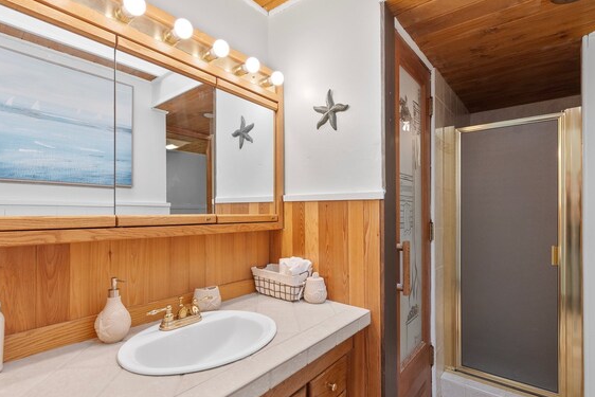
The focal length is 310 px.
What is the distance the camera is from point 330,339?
42.5 inches

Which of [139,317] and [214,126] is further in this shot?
[214,126]

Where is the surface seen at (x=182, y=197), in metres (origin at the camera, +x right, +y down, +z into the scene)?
(-0.46, 0.00, 1.26)

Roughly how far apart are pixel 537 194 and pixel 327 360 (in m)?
1.61

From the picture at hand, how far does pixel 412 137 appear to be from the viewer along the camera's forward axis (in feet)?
5.64

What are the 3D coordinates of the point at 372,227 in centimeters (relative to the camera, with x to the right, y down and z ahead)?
(32, 13, 134)

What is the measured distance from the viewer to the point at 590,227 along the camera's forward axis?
1560 millimetres

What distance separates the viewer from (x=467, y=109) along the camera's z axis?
281 cm

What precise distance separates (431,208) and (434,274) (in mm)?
414

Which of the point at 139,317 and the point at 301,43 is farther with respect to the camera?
the point at 301,43

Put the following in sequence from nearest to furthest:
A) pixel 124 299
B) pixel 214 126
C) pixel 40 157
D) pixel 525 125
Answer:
1. pixel 40 157
2. pixel 124 299
3. pixel 214 126
4. pixel 525 125

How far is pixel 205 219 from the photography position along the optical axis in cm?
130

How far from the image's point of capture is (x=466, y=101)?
263 cm

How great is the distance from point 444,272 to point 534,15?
1479mm

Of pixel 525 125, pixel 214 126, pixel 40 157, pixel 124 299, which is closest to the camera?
pixel 40 157

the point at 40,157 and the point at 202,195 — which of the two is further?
the point at 202,195

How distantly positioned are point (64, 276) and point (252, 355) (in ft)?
2.19

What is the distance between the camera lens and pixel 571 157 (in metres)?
1.72

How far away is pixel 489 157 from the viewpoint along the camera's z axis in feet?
6.64

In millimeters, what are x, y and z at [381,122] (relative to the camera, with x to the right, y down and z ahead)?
(359, -323, 1338)

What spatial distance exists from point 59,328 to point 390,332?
1.23 m

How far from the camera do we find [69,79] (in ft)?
3.23

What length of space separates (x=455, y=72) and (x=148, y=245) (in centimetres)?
210
